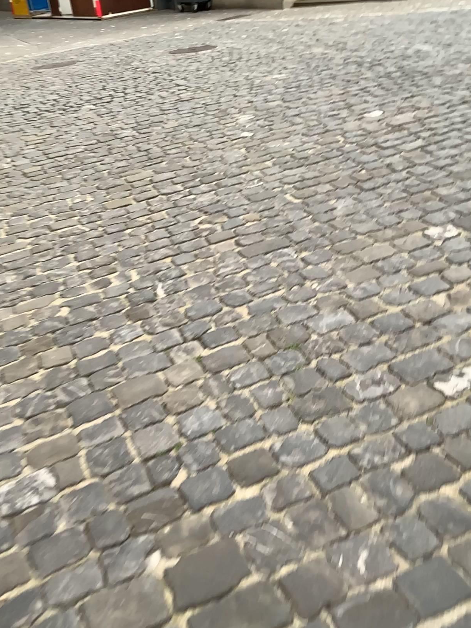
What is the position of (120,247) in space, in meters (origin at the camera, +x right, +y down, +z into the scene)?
(-0.60, -0.35, 3.23)

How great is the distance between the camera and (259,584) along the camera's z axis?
4.91 ft

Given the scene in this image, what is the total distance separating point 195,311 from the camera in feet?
8.48

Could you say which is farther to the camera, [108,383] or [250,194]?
[250,194]

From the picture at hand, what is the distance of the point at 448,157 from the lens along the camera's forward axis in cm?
380

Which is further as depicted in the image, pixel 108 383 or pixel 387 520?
pixel 108 383

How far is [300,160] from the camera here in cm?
414

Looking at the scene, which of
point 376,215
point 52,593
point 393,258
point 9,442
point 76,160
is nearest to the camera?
point 52,593

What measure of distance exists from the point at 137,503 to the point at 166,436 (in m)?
0.26

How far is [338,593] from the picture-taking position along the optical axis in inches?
57.4

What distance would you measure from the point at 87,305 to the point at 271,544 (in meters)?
1.50

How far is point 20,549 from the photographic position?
1672 millimetres

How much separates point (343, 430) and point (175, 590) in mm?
695

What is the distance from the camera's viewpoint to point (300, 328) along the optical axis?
240cm

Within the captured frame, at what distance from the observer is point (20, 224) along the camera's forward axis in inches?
146

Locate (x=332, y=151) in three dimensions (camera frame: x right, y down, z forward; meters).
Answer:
(0.66, -1.11, 4.21)

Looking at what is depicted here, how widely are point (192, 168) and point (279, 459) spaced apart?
112 inches

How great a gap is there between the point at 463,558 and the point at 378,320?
3.44 ft

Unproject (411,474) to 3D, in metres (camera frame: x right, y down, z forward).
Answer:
(0.48, 0.44, 1.74)

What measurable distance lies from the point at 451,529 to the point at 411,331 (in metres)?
0.88

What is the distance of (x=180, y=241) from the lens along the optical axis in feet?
10.5

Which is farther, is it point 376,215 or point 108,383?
point 376,215

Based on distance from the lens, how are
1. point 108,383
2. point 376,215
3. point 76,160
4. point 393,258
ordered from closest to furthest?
point 108,383, point 393,258, point 376,215, point 76,160
